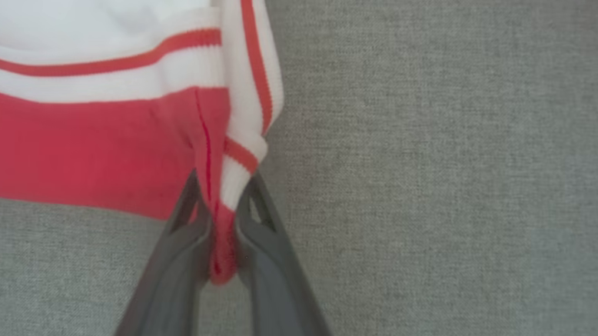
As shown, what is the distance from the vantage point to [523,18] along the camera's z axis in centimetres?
16.1

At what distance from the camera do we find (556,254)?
0.155 metres

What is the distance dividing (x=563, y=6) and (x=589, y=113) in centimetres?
4.4

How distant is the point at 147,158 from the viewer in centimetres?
13.9

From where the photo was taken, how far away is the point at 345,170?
0.149 metres

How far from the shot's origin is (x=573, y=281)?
155mm

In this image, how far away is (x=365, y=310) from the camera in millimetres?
148

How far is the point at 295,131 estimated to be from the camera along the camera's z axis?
148 millimetres

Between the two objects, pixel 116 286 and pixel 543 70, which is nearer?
pixel 116 286

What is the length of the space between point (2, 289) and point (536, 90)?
226 mm

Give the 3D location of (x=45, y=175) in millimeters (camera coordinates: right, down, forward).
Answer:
(-103, 3, 140)

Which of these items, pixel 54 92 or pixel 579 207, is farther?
pixel 579 207

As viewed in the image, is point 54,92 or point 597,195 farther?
point 597,195

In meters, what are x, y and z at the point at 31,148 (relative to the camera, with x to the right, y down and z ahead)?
(-0.110, -0.008, 0.139)

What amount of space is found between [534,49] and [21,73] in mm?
200

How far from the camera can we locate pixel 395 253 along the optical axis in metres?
0.149

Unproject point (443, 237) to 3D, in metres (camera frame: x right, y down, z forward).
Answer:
(0.053, 0.026, 0.151)

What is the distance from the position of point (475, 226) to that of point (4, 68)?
190 millimetres

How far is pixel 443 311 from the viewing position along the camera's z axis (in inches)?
5.92

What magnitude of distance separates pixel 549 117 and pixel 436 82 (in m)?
0.045

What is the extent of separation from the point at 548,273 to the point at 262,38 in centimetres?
13.9
